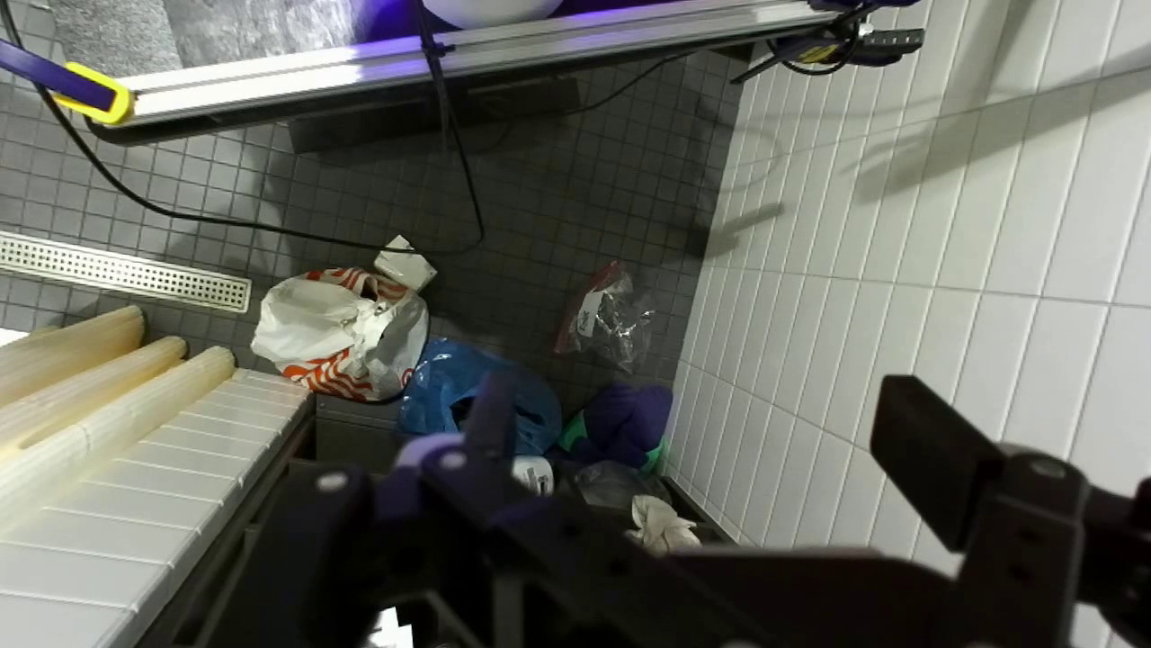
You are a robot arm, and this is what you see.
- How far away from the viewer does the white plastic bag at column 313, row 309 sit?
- 1.22m.
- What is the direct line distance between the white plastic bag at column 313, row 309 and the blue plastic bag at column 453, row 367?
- My estimate is 0.28m.
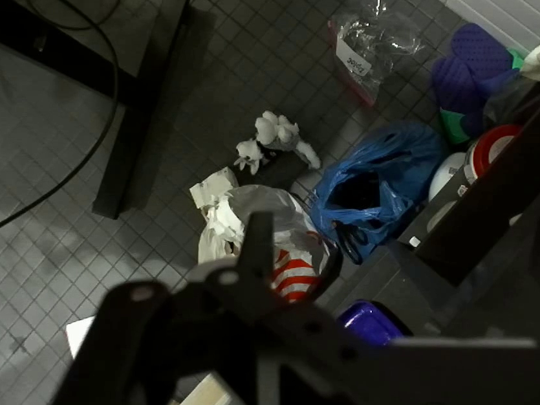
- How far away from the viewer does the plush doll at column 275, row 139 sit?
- 1.12m.
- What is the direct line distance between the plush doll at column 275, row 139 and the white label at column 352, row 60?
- My estimate is 0.26m.
